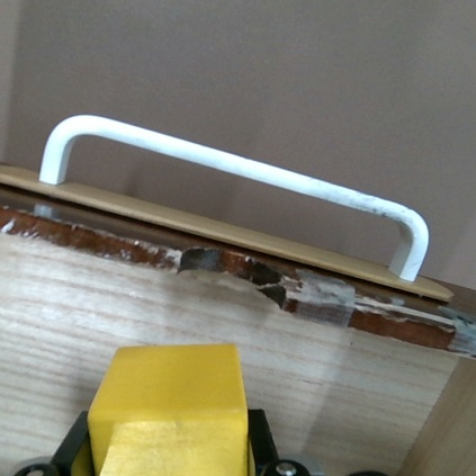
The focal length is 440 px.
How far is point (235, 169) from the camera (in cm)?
17.3
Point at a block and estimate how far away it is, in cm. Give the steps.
Position in the image: (170, 433)
Edge pixels: (91, 444), (248, 438)
Apparent size = sqrt((248 - 91)**2 + (444 - 438)**2) = 157 px
Real size ~ 4.8 cm
Distance from the camera = focal length * real size / apparent size = 440 * 4.8 / 157 = 13.5 cm
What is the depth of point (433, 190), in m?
0.328
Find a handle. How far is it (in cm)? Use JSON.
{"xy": [232, 169], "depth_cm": 17.3}
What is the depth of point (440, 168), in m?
0.322
